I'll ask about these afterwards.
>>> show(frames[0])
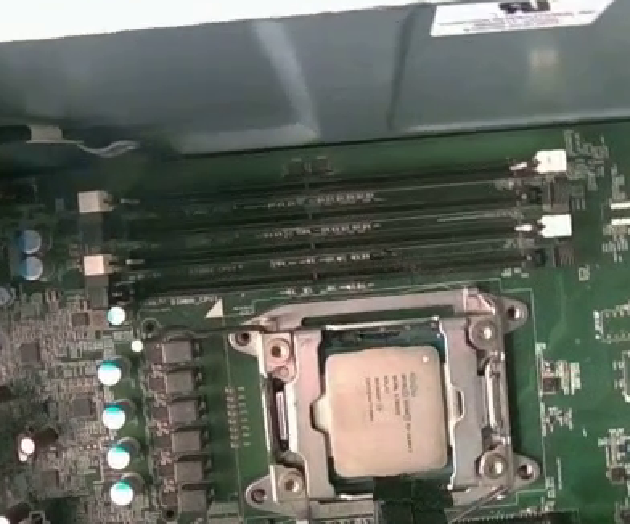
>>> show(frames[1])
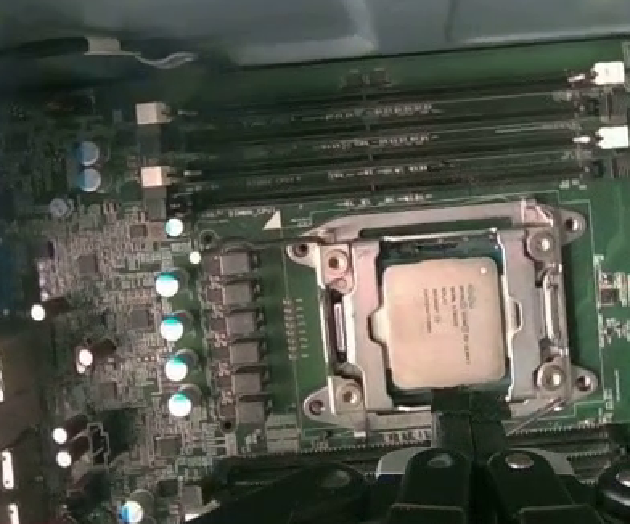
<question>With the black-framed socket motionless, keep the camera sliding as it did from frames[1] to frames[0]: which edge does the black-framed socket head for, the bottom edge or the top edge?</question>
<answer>the bottom edge</answer>
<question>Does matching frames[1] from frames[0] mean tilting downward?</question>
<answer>yes</answer>
